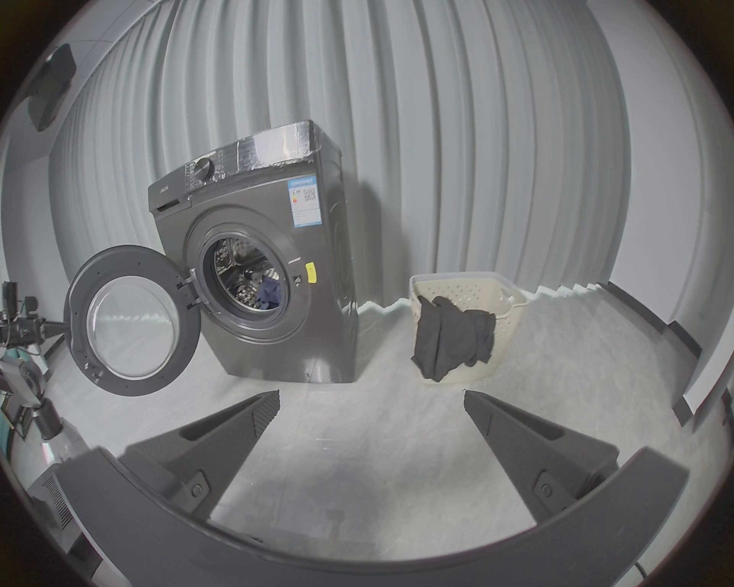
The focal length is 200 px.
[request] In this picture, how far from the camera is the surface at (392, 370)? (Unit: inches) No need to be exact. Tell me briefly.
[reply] Around 31 in.
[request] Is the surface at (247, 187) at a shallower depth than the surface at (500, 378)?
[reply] yes
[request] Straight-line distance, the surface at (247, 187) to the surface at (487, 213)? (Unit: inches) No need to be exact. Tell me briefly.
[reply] Roughly 43 in.
